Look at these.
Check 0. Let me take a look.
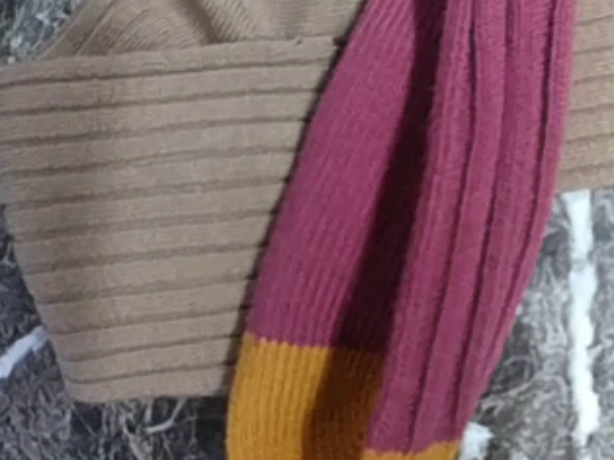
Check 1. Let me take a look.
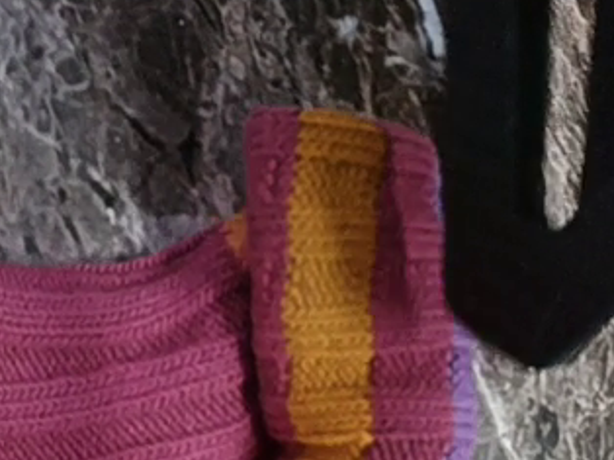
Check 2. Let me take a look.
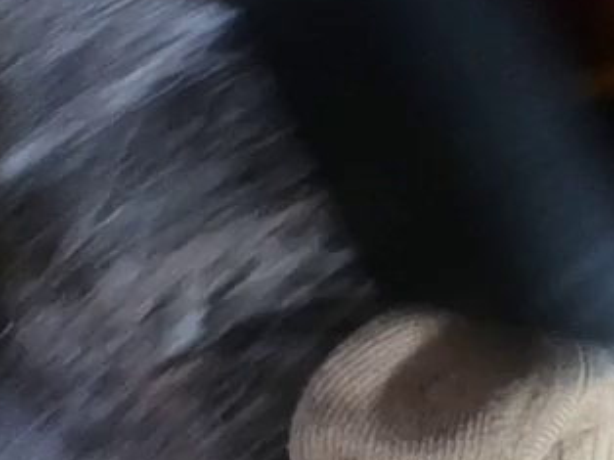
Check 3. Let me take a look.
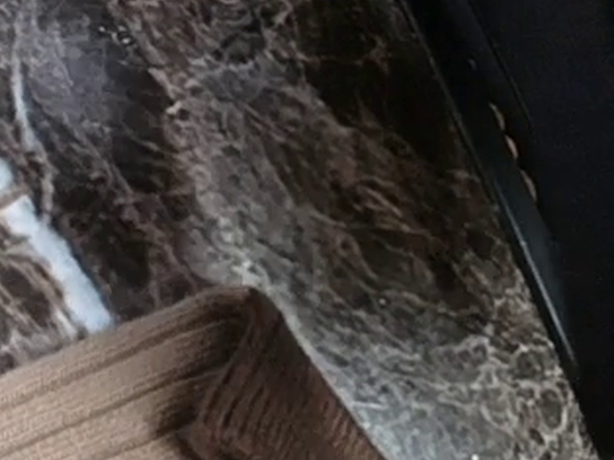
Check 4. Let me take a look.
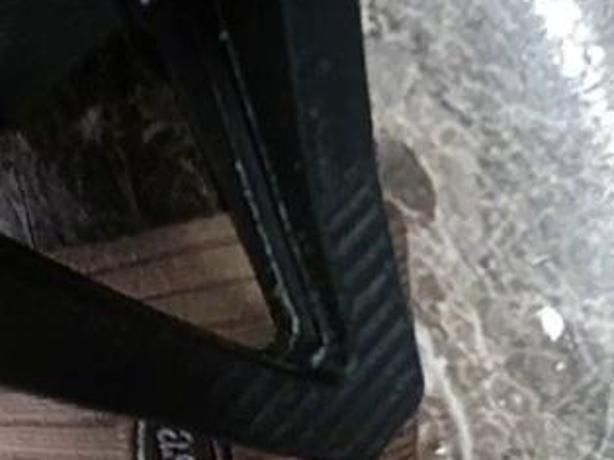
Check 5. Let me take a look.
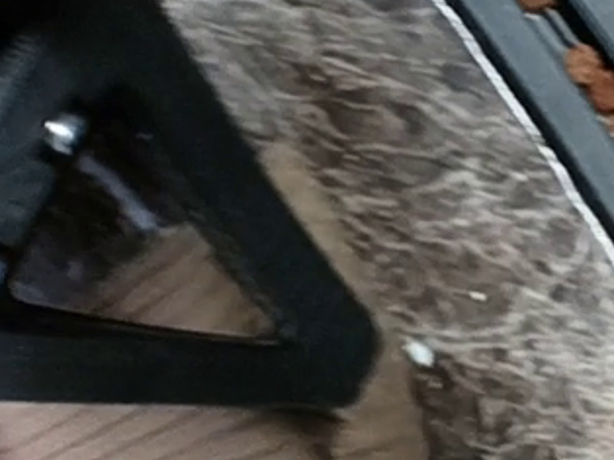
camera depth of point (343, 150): 0.127 meters
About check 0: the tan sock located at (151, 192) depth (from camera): 0.131 meters
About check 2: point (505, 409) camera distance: 0.095 meters
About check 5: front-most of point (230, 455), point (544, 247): Point (544, 247)
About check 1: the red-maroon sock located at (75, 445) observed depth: 0.082 meters
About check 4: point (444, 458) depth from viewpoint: 0.097 meters
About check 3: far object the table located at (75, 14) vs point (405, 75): Point (405, 75)
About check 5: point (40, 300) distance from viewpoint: 0.151 meters
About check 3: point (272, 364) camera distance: 0.097 meters
